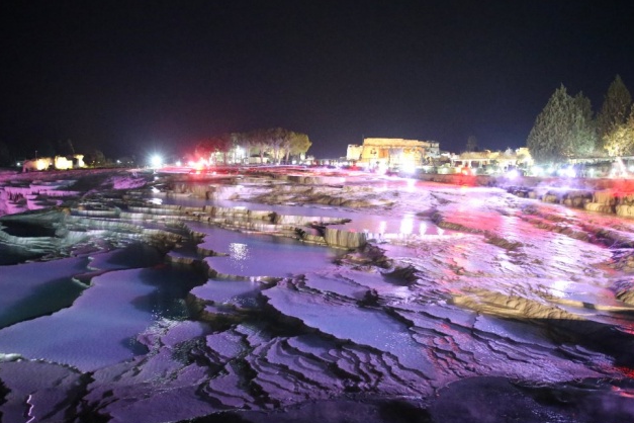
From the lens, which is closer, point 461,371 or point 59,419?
point 59,419

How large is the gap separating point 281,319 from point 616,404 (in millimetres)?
4374

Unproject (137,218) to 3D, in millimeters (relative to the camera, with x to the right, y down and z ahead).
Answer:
(-6948, 264, 17087)

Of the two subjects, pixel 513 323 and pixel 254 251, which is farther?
pixel 254 251

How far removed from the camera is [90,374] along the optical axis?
208 inches

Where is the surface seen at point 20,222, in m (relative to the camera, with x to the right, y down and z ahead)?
(-12.59, 0.46, 18.74)

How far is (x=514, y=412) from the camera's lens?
440 cm

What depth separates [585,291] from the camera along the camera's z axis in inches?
315

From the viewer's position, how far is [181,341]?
629 cm

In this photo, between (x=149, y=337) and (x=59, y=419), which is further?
(x=149, y=337)

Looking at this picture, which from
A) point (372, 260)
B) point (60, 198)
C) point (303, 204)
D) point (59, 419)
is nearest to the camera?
point (59, 419)

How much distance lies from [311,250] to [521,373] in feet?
24.6

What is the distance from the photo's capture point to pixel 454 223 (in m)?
14.7

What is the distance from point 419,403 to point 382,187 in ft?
71.5

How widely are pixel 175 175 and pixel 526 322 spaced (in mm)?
35109

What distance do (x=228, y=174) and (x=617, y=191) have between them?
26.4 meters

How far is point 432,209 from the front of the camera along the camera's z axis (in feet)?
60.9

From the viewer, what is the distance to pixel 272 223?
1548cm

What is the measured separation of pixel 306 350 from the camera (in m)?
5.88

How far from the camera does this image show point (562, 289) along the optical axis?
8063 mm

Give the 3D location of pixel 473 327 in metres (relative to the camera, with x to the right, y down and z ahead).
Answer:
(2.37, 1.75, 6.69)

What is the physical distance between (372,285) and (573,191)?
18.5 meters

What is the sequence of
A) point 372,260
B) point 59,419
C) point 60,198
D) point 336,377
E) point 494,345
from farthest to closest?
point 60,198, point 372,260, point 494,345, point 336,377, point 59,419
